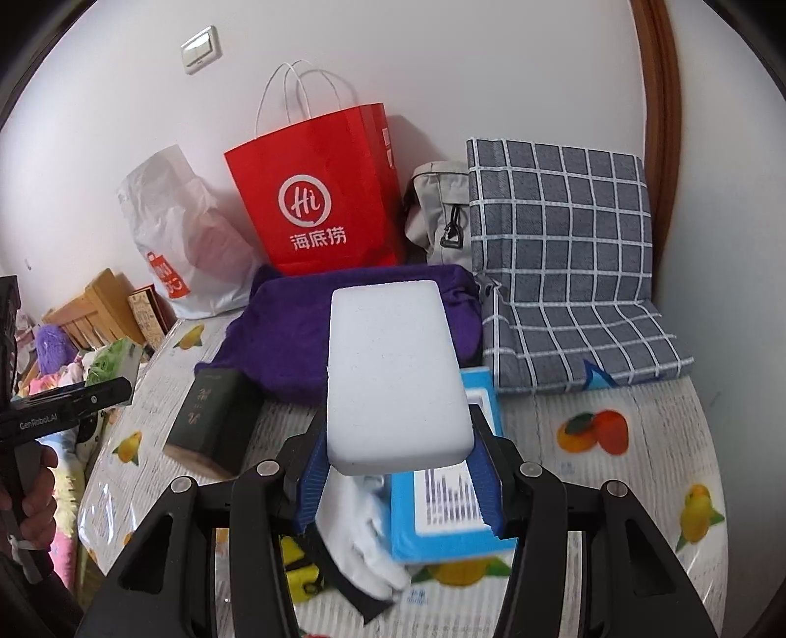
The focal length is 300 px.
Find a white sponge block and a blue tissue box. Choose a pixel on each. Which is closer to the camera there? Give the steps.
White sponge block: at (397, 397), depth ~ 9.7 cm
Blue tissue box: at (437, 523), depth ~ 17.4 cm
Comparison: 9.7 < 17.4
Answer: white sponge block
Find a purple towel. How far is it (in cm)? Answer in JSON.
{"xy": [276, 342], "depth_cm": 41.3}
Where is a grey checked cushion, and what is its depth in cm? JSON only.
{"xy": [560, 222], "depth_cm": 31.6}
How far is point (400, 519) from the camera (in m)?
0.18
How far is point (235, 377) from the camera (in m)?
0.30
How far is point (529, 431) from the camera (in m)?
0.26
